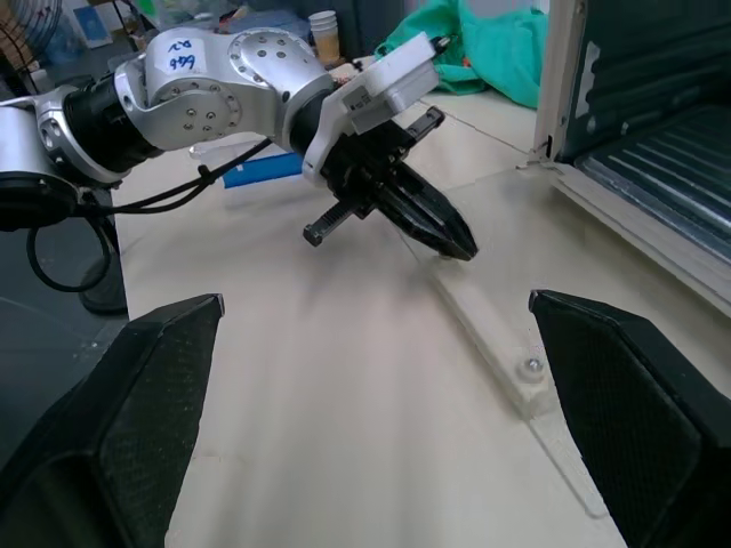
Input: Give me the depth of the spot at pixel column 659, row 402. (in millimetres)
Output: I'd say 63 millimetres.
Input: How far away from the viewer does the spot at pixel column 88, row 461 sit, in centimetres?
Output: Around 5.4 centimetres.
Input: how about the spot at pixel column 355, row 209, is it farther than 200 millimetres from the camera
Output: Yes
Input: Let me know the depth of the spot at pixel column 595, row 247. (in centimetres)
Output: 31.9 centimetres.
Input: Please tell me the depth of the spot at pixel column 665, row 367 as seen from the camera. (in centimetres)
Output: The spot at pixel column 665, row 367 sits about 6.5 centimetres away.
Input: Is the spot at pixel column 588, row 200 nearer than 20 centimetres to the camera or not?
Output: No
